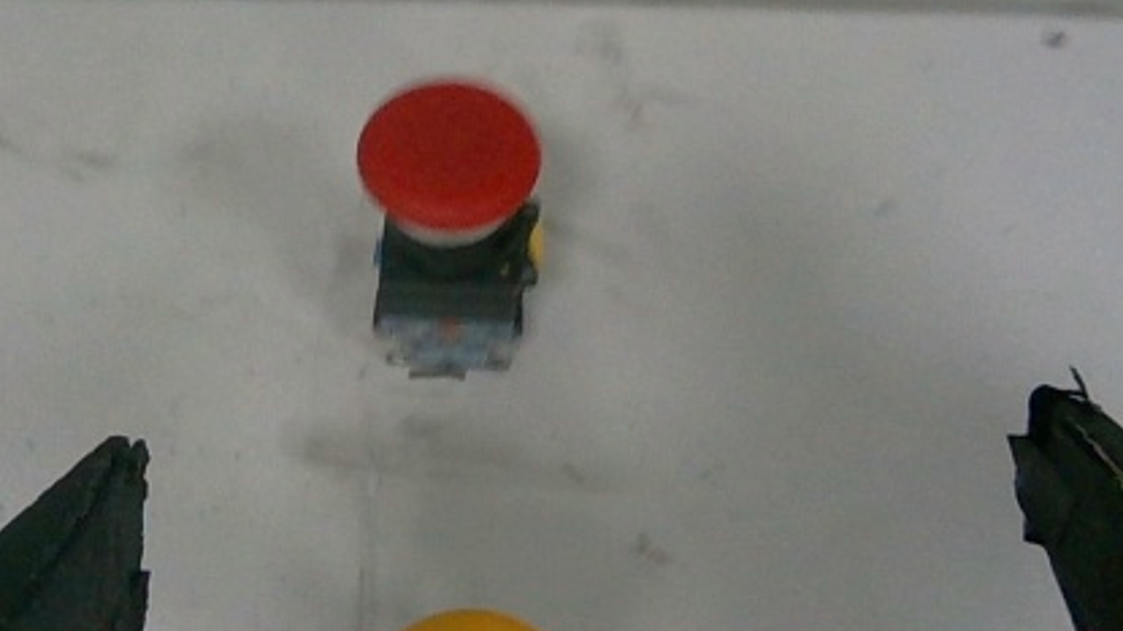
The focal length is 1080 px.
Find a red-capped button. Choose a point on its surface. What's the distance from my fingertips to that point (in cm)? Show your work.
Where the fingertips would meet: pixel (540, 442), depth ≈ 10.0 cm
Red-capped button: pixel (445, 147), depth ≈ 22.4 cm
Ahead = object depth - fingertip depth = 22.4 - 10.0 = 12.4 cm
Right of the fingertips ≈ -1.0 cm
Down from the fingertips ≈ -3.3 cm
Distance = √(ahead² + right² + down²) = √(12.4² + (-1.0)² + (-3.3)²) = 12.9 cm
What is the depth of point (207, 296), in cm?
28.7
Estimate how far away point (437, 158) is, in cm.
22.2
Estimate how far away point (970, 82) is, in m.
0.330
